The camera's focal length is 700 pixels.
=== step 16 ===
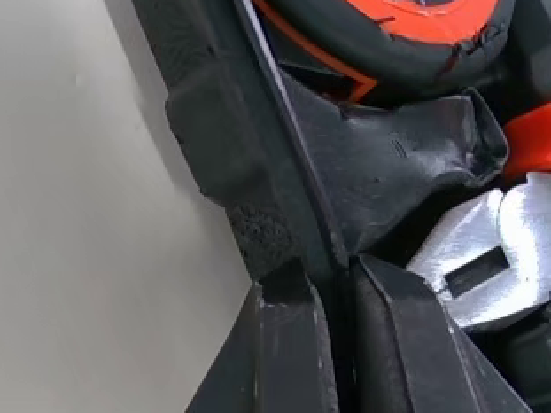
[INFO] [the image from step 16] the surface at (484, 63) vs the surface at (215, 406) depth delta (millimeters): 53
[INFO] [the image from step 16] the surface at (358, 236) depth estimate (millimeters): 101
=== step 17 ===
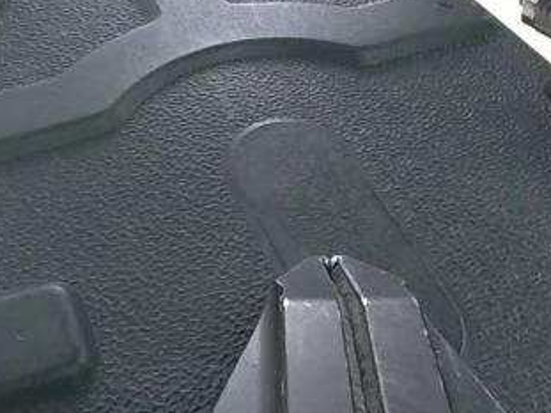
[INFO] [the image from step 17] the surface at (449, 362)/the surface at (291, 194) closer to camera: surface at (449, 362)
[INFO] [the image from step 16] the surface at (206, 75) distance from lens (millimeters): 97
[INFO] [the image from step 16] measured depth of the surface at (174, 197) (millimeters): 118
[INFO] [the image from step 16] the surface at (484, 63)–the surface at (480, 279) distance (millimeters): 37
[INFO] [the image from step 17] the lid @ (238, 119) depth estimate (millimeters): 147
